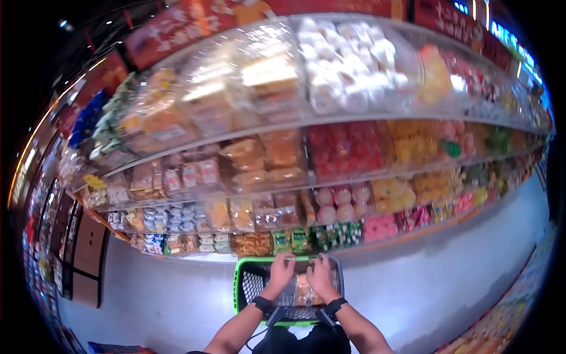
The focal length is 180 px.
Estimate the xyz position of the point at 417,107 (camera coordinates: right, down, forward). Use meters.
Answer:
(0.332, -0.182, 0.334)

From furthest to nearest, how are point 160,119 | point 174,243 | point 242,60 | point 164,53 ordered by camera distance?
1. point 174,243
2. point 164,53
3. point 160,119
4. point 242,60

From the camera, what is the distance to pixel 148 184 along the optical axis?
1.801ft

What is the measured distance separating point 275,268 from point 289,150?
1.176 feet

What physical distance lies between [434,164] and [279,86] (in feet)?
2.040

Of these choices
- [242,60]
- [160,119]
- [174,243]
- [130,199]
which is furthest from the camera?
[174,243]

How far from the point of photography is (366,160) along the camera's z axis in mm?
499

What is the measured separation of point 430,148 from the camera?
47.8 centimetres

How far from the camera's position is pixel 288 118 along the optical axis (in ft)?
1.201

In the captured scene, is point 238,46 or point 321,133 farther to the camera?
point 321,133

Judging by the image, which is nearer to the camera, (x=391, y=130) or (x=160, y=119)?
(x=160, y=119)

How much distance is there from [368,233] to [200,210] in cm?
88.8

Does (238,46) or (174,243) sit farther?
(174,243)

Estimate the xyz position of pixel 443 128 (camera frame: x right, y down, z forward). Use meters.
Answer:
(0.622, -0.202, 0.475)

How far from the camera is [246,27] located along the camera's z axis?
0.347m

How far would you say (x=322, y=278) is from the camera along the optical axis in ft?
1.524

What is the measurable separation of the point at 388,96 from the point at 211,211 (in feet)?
2.548

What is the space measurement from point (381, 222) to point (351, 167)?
0.568 meters

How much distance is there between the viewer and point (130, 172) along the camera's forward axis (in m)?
0.591

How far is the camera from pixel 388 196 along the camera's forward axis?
0.722 meters

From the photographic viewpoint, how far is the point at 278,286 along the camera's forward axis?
1.447 ft

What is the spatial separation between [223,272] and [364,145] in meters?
1.395

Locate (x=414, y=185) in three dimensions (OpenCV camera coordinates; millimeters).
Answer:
(644, 27, 723)
